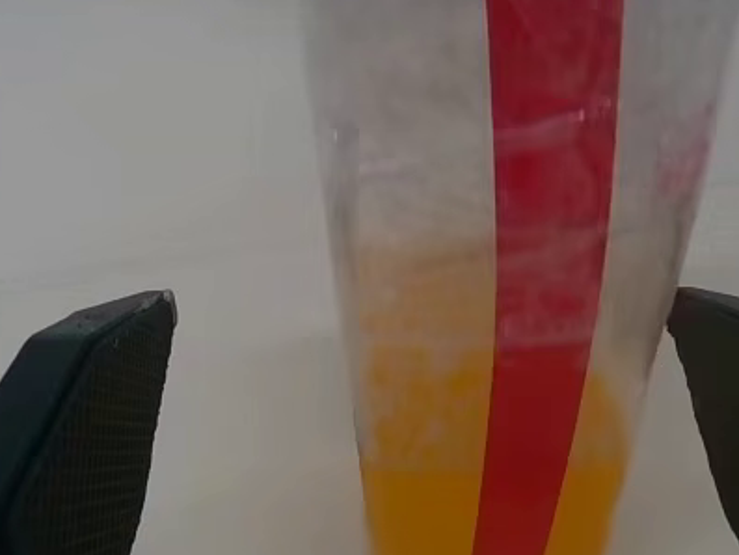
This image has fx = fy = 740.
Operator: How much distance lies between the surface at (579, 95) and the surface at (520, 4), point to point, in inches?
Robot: 0.5in.
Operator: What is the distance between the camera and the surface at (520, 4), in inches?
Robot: 2.6in.
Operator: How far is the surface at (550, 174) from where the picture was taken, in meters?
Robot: 0.084m.
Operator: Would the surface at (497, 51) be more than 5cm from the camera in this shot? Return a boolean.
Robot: True
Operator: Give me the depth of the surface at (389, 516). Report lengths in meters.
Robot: 0.115m.
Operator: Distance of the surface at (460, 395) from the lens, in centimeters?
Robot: 9.7cm.
